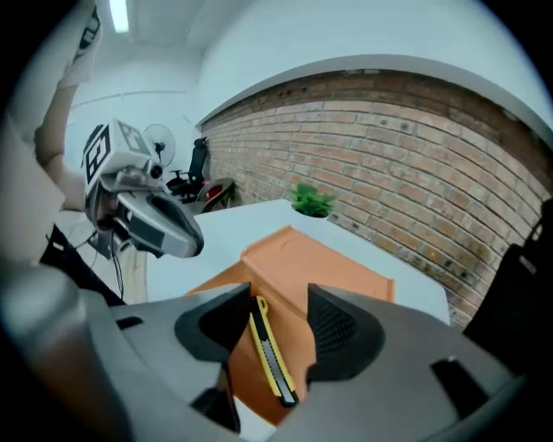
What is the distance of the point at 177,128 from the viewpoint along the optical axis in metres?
1.846

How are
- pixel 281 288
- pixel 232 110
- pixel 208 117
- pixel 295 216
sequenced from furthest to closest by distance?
pixel 208 117
pixel 232 110
pixel 295 216
pixel 281 288

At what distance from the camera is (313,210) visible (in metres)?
0.331

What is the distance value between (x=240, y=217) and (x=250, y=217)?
35 mm

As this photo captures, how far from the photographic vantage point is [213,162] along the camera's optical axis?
178.3cm

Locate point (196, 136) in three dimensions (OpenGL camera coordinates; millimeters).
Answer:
(-1676, 1717, -2110)

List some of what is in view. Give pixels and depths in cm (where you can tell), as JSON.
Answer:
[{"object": "open orange box", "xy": [333, 264], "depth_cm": 22.0}, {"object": "yellow utility knife", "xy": [272, 363]}]

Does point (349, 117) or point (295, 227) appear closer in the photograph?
point (295, 227)

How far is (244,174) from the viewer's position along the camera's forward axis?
118.1cm

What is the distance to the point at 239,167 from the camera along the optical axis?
1226 mm

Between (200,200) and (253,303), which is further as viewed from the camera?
(200,200)

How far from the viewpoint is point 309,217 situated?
0.312 m

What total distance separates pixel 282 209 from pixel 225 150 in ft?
4.326

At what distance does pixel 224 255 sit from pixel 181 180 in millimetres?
2189

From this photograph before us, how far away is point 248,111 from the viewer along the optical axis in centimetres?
93.7

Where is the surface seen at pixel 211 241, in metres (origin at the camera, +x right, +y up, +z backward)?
(-0.187, -0.055, -0.334)

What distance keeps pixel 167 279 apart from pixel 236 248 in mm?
176

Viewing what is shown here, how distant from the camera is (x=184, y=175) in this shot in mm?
1998
